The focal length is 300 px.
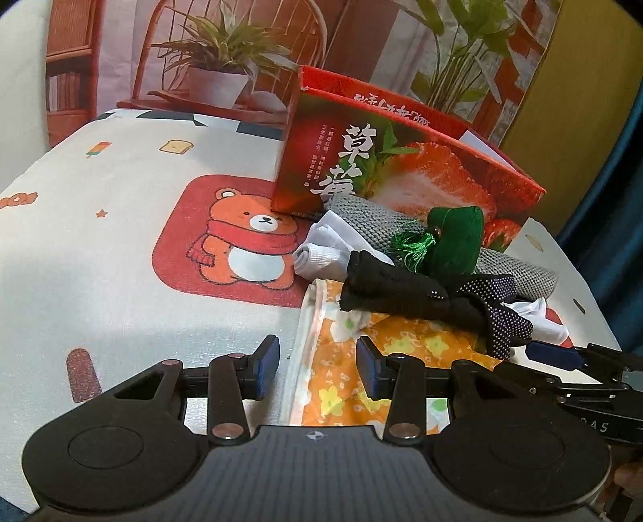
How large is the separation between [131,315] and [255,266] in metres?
0.10

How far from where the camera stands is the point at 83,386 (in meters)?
0.13

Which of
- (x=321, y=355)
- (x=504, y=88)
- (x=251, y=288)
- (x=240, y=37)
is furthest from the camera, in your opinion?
(x=504, y=88)

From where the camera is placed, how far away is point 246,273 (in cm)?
22.8

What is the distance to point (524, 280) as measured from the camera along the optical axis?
0.27m

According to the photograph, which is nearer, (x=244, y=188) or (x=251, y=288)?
(x=251, y=288)

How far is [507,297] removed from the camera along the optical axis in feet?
0.71

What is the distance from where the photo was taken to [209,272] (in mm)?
218

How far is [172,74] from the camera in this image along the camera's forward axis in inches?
19.82

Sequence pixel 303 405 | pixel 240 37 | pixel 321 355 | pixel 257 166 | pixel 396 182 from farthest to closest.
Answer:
1. pixel 240 37
2. pixel 257 166
3. pixel 396 182
4. pixel 321 355
5. pixel 303 405

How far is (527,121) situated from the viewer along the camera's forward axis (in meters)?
0.56

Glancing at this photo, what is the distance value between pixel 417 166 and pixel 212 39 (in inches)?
21.09

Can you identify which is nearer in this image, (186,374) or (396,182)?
(186,374)

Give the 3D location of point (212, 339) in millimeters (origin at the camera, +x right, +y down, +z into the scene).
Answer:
(-66, 44, 180)

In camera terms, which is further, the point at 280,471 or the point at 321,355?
the point at 321,355

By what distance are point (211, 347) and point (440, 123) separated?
47.5 cm

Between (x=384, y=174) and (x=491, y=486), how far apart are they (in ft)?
0.87

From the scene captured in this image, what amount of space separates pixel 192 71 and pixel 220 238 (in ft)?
1.69

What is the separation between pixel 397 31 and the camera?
0.46m

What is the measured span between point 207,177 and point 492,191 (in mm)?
316

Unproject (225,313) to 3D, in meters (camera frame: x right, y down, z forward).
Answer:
(-0.062, 0.029, 0.197)

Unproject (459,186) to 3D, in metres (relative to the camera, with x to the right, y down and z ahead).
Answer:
(0.147, -0.086, 0.273)

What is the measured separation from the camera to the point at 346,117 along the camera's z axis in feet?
0.74
